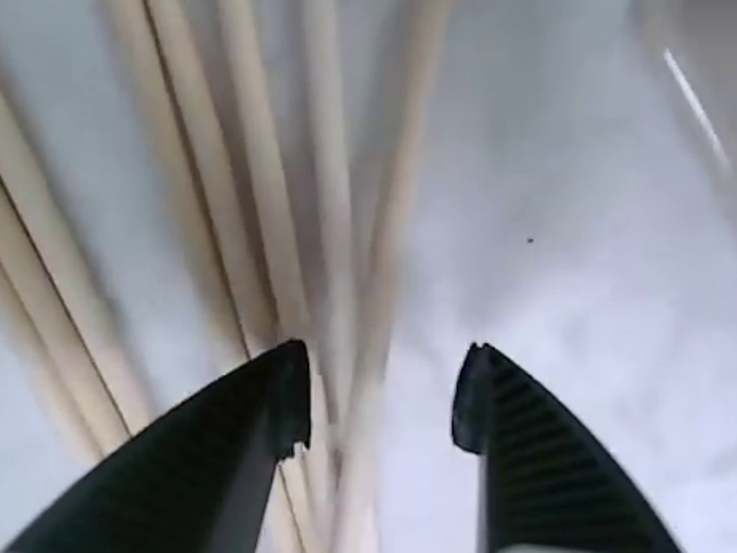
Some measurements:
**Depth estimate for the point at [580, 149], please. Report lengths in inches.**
Maybe 5.5 in.

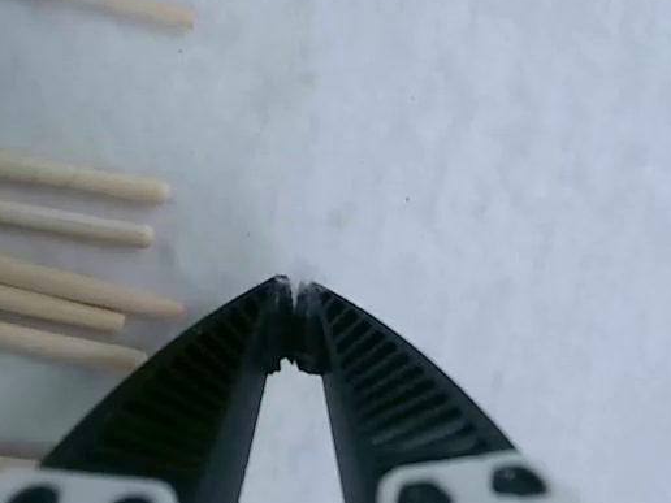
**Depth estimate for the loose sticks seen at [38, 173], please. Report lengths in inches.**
Maybe 4.9 in.

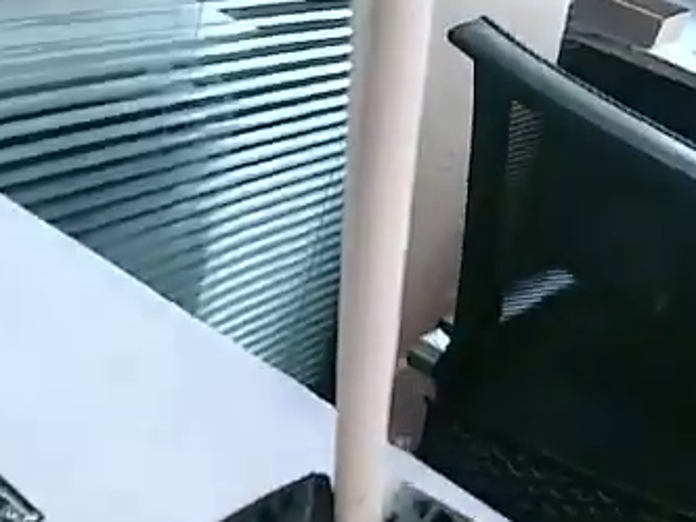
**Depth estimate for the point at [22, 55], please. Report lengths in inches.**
Maybe 31.8 in.

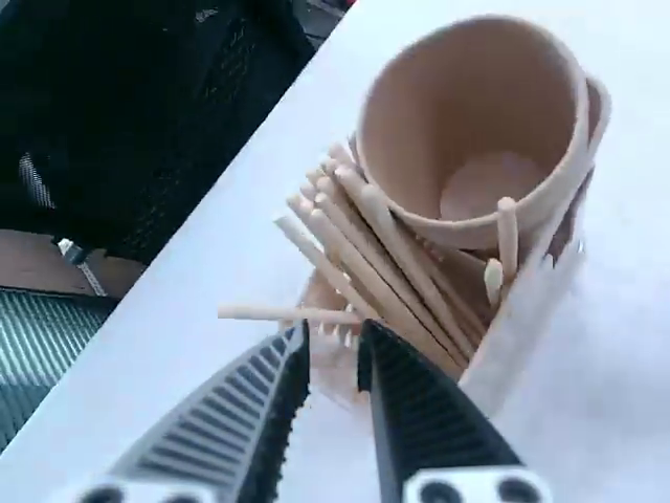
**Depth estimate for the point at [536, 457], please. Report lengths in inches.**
Maybe 10.5 in.

